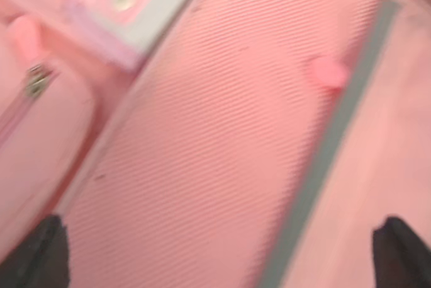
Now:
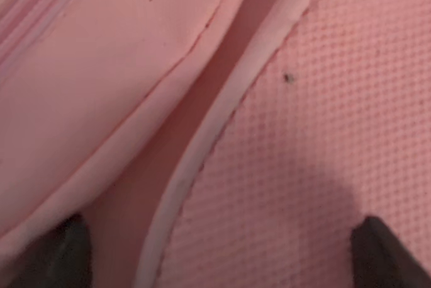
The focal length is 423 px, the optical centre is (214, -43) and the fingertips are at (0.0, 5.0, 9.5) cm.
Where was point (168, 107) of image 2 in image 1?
[42, 202]
